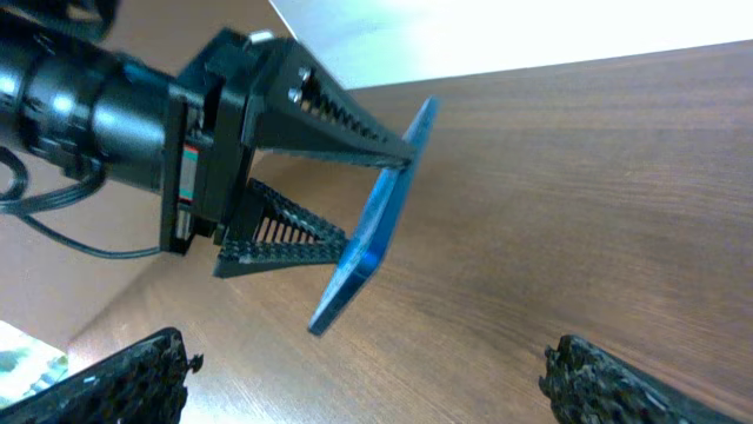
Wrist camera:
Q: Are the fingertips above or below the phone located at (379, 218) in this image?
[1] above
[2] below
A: 2
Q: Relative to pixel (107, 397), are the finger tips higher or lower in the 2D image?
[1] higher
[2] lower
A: 1
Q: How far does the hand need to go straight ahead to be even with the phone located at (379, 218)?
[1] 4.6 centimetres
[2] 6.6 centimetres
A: 2
